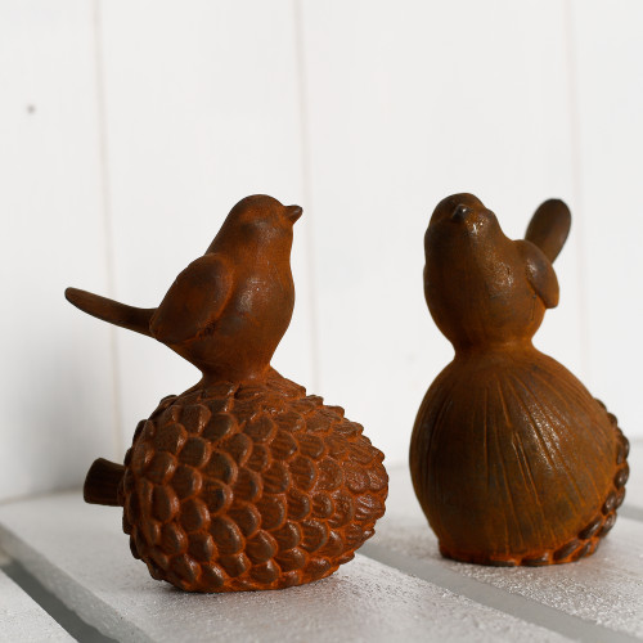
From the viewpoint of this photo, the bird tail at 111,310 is 20.0 in away.
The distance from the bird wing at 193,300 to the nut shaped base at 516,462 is 4.9 in.
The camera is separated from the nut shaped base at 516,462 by 19.9 in.
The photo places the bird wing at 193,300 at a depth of 19.0 in.
